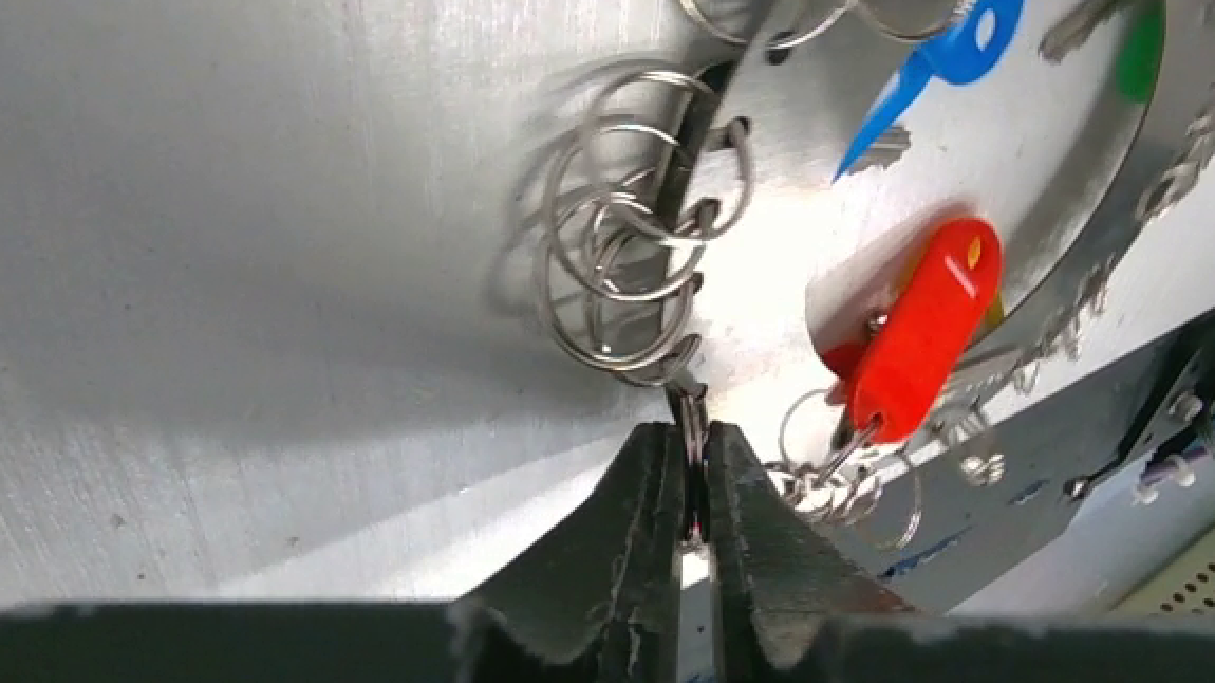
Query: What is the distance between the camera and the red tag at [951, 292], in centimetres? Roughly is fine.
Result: 17 centimetres
